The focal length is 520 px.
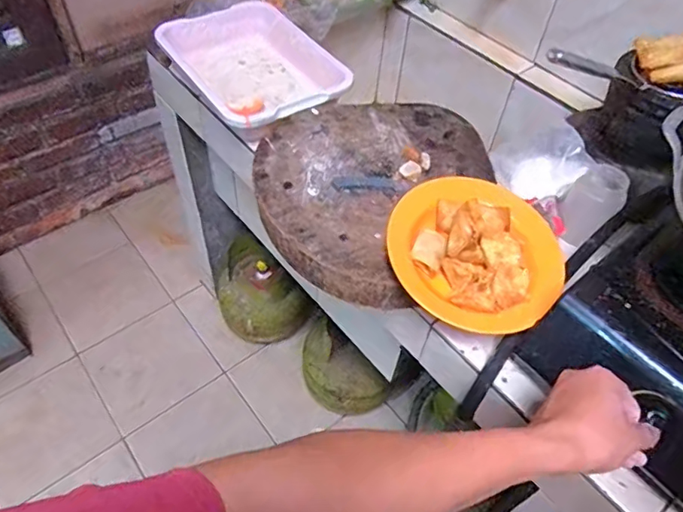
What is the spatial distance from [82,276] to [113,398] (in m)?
0.434

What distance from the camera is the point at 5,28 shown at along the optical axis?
131.8cm

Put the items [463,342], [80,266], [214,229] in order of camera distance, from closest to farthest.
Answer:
[463,342] → [214,229] → [80,266]

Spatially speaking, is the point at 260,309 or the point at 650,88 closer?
the point at 650,88

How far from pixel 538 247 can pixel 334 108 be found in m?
0.386

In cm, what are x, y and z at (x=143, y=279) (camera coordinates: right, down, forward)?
(-61.4, 7.3, 160.9)

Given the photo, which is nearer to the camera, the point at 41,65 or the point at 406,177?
the point at 406,177

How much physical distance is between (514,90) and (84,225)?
54.57 inches

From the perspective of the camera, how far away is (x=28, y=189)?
154.5 centimetres

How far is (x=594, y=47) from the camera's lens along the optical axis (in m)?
0.923

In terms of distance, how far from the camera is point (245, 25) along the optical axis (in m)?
0.980

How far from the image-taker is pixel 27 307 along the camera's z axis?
150.8 cm

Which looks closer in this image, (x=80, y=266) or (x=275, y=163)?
(x=275, y=163)

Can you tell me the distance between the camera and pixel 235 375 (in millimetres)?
1427

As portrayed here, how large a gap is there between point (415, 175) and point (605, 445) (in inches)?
16.92

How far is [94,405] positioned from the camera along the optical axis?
1368mm

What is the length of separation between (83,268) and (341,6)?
3.627 feet

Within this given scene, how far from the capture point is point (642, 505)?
54.3 centimetres

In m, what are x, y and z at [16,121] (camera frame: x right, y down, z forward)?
(-0.888, -0.367, 1.411)

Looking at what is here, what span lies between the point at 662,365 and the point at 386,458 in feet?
1.063

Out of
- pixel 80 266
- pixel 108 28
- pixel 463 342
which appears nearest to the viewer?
pixel 463 342

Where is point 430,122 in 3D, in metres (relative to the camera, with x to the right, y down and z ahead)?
(0.141, -0.212, 0.830)

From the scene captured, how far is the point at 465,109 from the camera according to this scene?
3.684 ft
